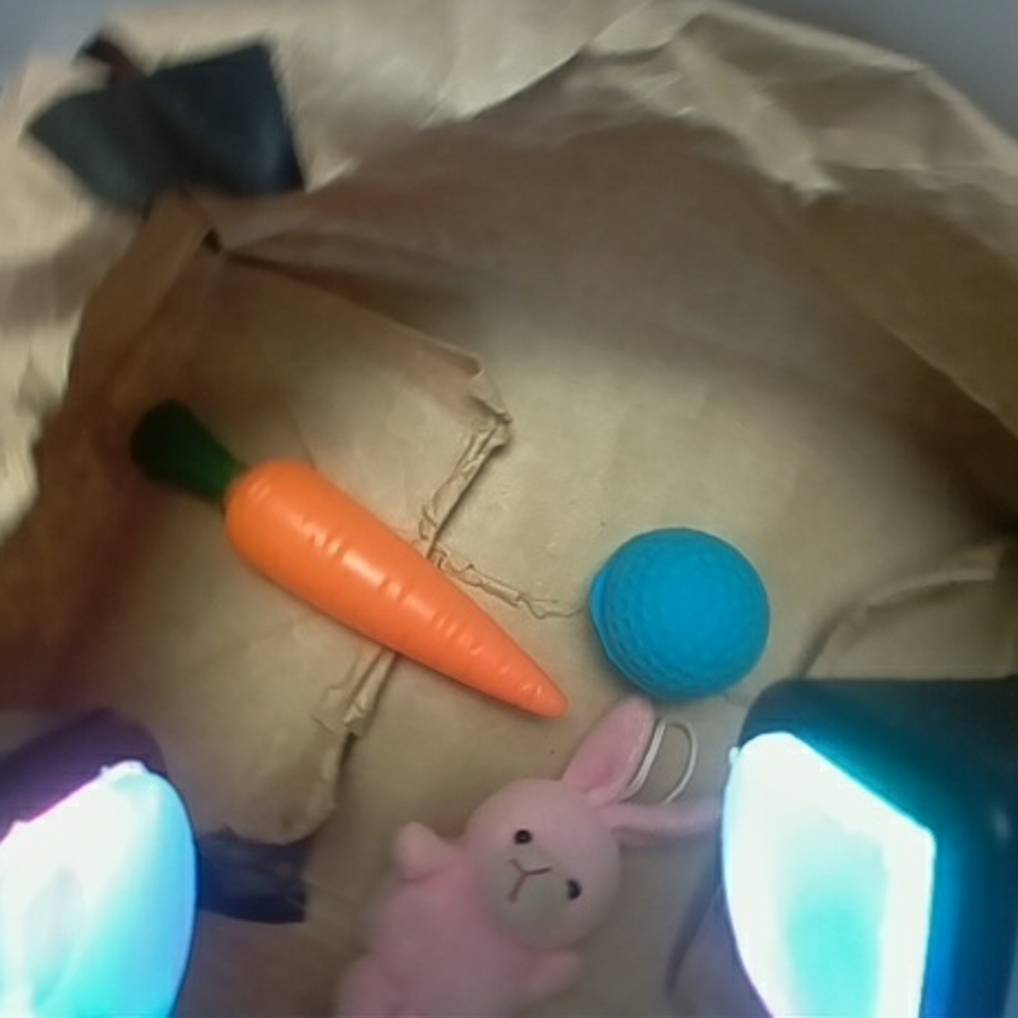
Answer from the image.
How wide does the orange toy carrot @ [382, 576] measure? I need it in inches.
Around 1.0 inches.
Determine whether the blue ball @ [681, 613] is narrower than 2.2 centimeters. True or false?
False.
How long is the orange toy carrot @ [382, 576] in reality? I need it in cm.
Around 12.7 centimeters.
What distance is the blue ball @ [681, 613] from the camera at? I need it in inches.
Around 6.4 inches.
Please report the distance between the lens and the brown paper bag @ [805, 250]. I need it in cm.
Around 14.9 centimeters.
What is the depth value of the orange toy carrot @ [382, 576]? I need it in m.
Around 0.172 meters.
